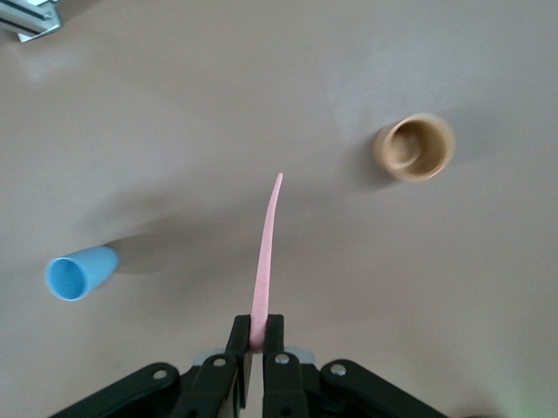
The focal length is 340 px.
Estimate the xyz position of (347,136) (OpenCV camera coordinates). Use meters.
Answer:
(0.108, -0.121, 0.549)

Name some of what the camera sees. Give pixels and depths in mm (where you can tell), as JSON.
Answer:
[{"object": "blue cup", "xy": [80, 273]}, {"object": "chopstick", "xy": [265, 256]}, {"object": "wooden cup", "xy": [415, 148], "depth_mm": 517}]

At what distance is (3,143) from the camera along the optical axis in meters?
0.645

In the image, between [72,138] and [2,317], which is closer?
[72,138]

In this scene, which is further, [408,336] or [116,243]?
[116,243]

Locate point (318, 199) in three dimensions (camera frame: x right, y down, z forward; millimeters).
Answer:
(64, -18, 579)

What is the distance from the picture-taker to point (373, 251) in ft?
1.918

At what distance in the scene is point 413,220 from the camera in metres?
0.563

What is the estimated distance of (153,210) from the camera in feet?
2.068

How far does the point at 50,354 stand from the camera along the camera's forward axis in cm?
74.6

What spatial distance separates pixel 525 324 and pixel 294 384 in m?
0.643

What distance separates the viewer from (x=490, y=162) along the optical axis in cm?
52.4

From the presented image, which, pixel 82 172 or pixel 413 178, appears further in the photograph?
pixel 82 172

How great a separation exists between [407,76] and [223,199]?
0.363 m

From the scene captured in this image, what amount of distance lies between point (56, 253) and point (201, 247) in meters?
0.314

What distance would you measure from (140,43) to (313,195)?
1.279 feet

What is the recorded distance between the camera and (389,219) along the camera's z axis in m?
0.568

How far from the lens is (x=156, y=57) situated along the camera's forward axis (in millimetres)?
567
